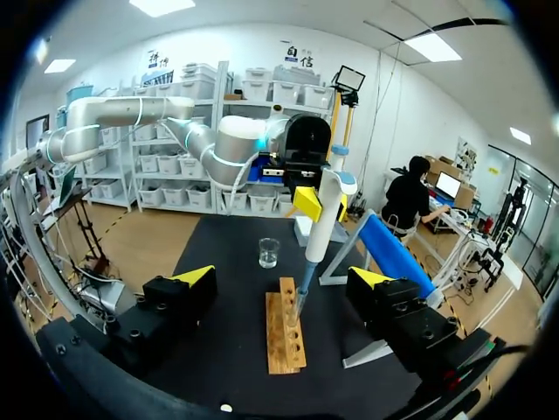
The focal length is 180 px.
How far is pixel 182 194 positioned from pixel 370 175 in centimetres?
268.1

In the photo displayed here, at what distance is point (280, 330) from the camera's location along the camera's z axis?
37.1 centimetres

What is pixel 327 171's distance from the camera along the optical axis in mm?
175

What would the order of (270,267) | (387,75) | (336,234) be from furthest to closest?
(387,75)
(336,234)
(270,267)

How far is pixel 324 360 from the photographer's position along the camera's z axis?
31.0 cm

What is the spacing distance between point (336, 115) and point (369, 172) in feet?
4.398

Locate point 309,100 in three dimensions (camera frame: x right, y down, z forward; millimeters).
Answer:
(266, -1048, 1639)

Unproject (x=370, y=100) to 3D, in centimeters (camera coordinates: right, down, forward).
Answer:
(124.3, -147.6, 210.3)

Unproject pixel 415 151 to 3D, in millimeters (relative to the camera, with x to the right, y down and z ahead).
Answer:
(2271, -901, 2482)

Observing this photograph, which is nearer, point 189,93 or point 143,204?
point 189,93

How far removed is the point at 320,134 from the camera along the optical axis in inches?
9.92

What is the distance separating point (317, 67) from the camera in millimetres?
1885

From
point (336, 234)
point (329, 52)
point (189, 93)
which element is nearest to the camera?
point (336, 234)

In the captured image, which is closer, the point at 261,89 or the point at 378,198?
the point at 261,89

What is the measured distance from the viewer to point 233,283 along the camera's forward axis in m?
0.505

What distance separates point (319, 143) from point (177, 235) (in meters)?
1.966

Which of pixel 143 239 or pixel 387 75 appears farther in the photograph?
pixel 387 75

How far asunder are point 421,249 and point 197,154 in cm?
274.7

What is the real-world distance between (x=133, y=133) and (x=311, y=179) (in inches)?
95.70

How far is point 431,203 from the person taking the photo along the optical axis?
4.828 ft

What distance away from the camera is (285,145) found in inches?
10.32

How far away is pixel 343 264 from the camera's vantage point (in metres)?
0.633

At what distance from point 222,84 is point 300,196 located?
1851 millimetres
